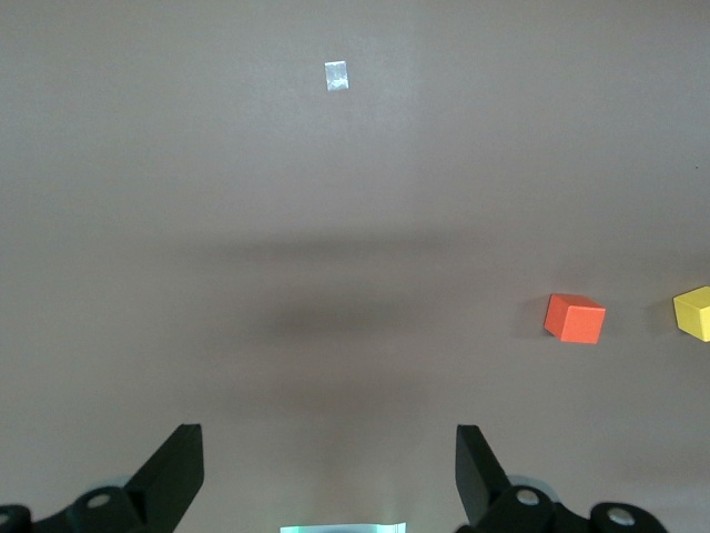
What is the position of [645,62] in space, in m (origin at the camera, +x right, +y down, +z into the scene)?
(0.338, -0.246, 0.503)

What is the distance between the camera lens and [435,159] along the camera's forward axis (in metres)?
0.52

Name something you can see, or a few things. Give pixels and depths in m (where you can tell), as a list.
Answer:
- yellow cube (696, 312)
- orange cube (575, 319): 0.538 m

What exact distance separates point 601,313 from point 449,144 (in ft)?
0.93

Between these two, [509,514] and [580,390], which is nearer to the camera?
[509,514]

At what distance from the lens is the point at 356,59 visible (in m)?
0.48

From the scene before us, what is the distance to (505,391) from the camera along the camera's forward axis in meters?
0.61

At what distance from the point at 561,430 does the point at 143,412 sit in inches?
23.83

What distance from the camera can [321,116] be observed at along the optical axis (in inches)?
19.65

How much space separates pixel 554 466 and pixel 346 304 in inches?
16.43

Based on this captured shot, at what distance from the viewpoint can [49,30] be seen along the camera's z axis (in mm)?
460

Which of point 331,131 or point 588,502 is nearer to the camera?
point 331,131

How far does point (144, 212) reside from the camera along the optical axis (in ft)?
1.70

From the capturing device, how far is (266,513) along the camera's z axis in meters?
0.65

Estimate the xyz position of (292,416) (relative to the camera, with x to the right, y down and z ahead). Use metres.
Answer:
(-0.094, 0.205, 0.606)

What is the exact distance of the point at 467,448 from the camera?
0.13 meters

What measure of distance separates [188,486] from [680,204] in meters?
0.65

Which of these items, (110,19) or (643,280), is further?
(643,280)
